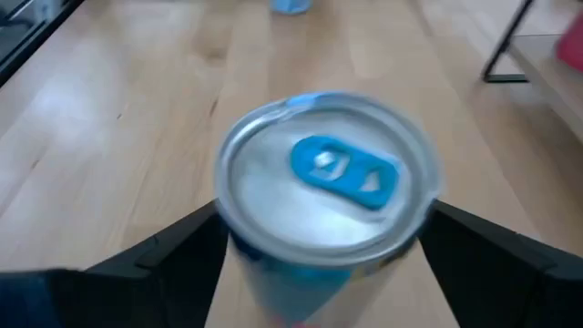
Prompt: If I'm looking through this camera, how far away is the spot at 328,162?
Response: roughly 9.1 cm

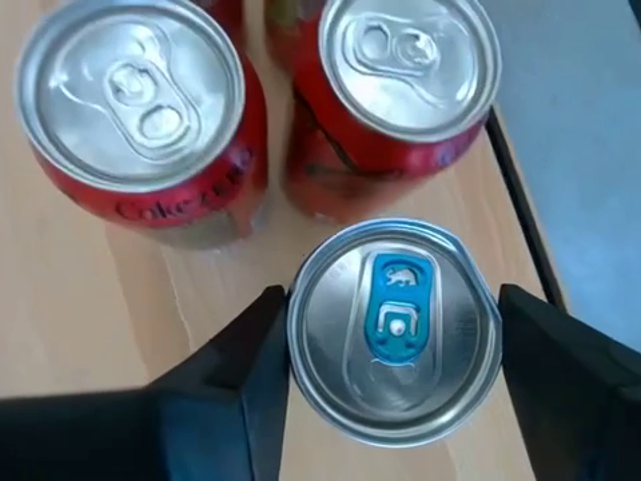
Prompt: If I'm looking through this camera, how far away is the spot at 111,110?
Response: roughly 11.1 cm

